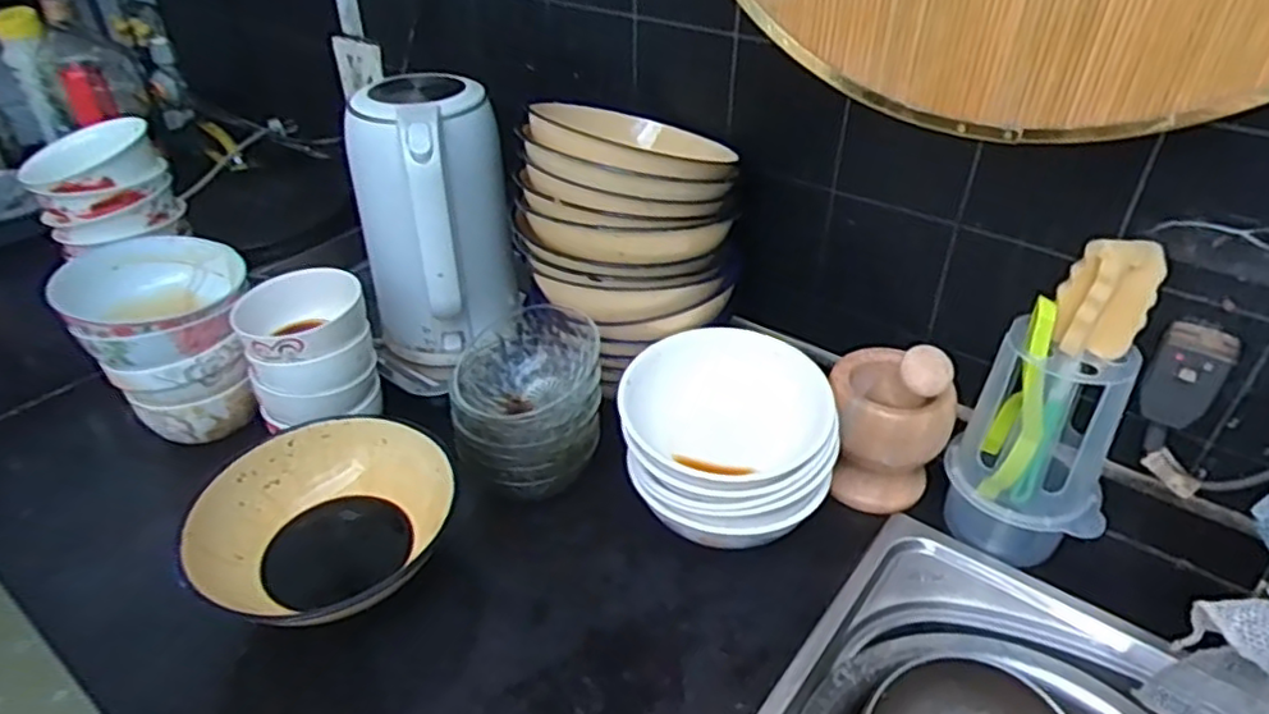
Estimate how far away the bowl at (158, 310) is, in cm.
69.2
